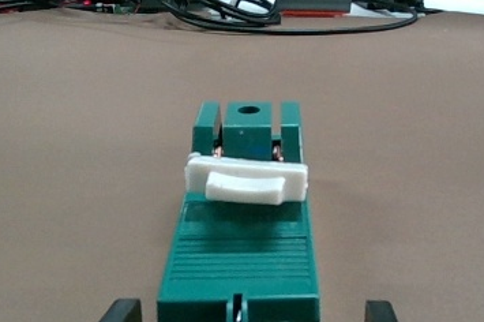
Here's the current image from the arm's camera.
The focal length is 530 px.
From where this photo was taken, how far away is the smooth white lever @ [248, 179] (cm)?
16.5
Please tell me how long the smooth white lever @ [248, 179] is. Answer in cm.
3.9
